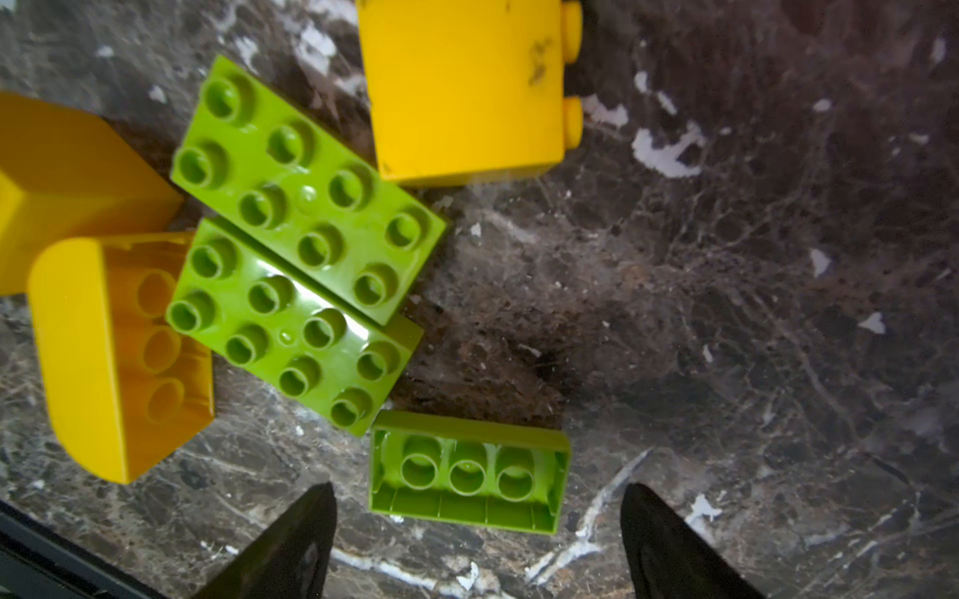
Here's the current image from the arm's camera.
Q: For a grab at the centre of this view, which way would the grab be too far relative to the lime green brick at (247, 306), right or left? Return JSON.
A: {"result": "right"}
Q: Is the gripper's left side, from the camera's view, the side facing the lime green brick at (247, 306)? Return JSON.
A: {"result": "yes"}
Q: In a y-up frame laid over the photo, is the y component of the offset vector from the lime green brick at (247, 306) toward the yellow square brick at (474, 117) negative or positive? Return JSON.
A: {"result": "positive"}
